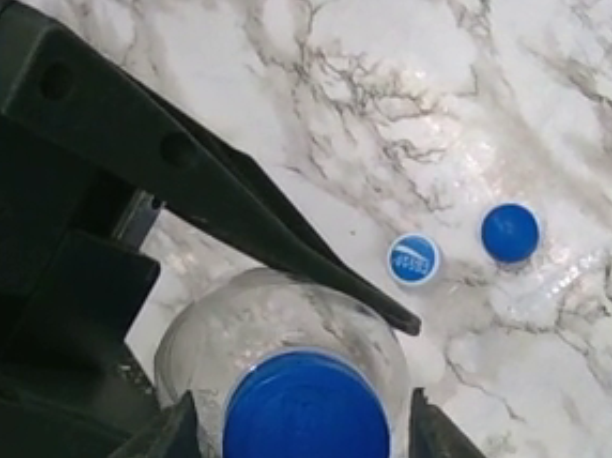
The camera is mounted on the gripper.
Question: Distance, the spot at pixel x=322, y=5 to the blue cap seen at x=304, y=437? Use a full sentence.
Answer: The vector from the spot at pixel x=322, y=5 to the blue cap seen at x=304, y=437 has a length of 403mm.

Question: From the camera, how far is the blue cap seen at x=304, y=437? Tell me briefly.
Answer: The blue cap seen at x=304, y=437 sits 142mm from the camera.

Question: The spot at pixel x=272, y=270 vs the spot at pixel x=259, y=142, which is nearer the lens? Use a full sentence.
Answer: In the depth comparison of the spot at pixel x=272, y=270 and the spot at pixel x=259, y=142, the closer one is the spot at pixel x=272, y=270.

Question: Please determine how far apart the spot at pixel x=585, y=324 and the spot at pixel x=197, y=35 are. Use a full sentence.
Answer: From the spot at pixel x=585, y=324 to the spot at pixel x=197, y=35 it is 287mm.

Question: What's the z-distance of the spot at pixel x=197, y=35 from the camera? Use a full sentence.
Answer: The distance from the camera to the spot at pixel x=197, y=35 is 530mm.

